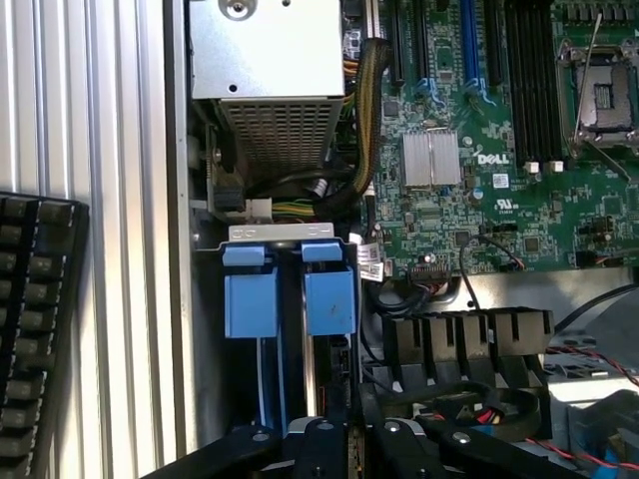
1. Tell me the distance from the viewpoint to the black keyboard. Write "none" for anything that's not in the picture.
Looks like 273 mm.
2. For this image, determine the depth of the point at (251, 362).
192 mm.
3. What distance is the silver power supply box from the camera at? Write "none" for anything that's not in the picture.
About 158 mm from the camera.
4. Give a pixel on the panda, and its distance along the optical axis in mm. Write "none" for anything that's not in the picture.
none
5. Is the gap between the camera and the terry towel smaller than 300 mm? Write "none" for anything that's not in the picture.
none
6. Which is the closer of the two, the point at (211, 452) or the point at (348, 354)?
Looks like the point at (211, 452).
